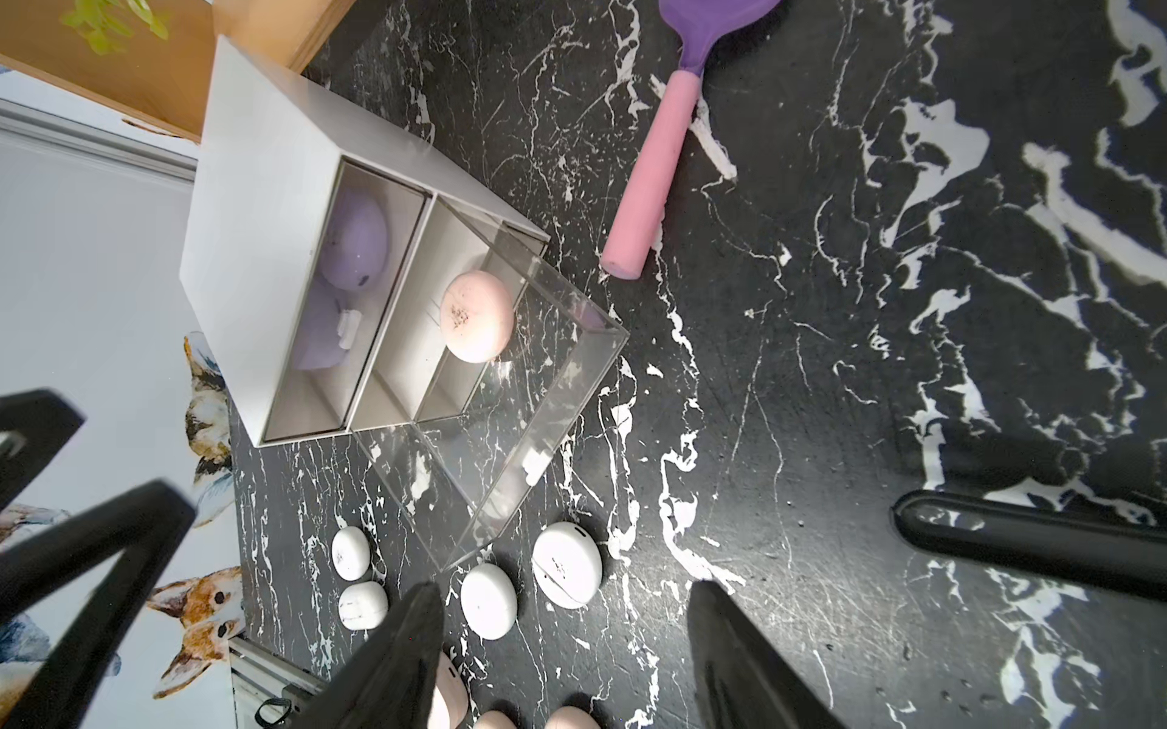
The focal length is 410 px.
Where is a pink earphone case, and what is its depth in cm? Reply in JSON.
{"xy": [478, 315], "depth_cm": 23.1}
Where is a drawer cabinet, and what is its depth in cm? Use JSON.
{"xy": [251, 208], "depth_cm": 22.7}
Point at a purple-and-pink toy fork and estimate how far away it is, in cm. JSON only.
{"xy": [651, 176], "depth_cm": 22.5}
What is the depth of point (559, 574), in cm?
26.3
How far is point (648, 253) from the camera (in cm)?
24.6
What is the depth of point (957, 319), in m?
0.170
